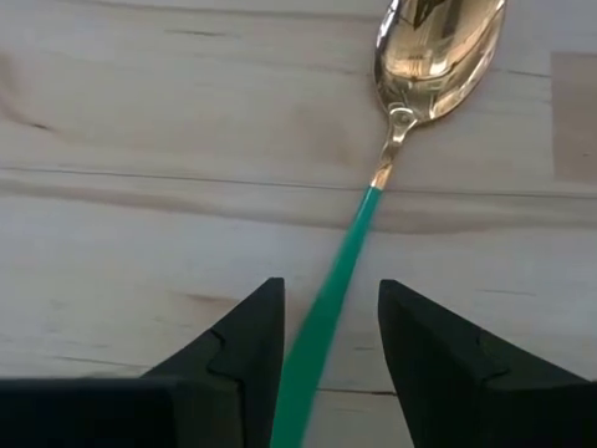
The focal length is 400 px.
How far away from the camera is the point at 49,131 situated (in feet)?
0.452

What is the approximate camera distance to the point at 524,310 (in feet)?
0.358

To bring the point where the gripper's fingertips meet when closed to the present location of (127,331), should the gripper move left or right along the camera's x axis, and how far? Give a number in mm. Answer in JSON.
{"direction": "left", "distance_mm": 61}

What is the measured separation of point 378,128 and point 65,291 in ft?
0.364

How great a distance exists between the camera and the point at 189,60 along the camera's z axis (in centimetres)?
13.7

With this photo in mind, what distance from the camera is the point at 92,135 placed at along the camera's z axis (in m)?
0.136

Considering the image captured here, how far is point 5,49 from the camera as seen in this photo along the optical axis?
0.147 meters

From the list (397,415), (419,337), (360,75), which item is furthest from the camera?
(360,75)

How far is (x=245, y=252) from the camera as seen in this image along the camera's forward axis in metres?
0.121

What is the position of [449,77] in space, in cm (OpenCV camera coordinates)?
(4.5, -4.3, 11.9)

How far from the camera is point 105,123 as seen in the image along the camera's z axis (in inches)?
5.35

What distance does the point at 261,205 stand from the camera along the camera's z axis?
4.87 inches

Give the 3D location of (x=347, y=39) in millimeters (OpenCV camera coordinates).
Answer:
(16, -61, 132)

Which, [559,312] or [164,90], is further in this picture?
[164,90]

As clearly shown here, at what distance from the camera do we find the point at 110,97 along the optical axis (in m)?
0.138

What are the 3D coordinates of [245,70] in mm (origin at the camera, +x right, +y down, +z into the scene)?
(-18, -51, 134)

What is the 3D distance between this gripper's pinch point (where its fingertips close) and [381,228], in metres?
0.025

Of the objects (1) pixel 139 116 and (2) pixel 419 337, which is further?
(1) pixel 139 116

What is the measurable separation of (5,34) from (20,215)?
73 mm

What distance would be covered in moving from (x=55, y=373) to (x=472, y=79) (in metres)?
0.154

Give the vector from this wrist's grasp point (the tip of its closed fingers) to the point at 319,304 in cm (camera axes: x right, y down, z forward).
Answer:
(-0.3, 0.4, 0.5)

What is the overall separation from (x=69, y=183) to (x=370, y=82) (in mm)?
105

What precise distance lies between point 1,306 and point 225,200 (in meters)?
0.080

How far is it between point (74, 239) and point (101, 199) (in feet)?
0.051

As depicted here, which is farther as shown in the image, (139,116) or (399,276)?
(139,116)

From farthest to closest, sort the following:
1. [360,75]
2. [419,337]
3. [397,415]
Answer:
[360,75], [397,415], [419,337]

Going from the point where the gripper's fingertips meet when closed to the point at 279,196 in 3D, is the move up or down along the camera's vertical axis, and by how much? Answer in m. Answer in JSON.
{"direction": "up", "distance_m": 0.027}
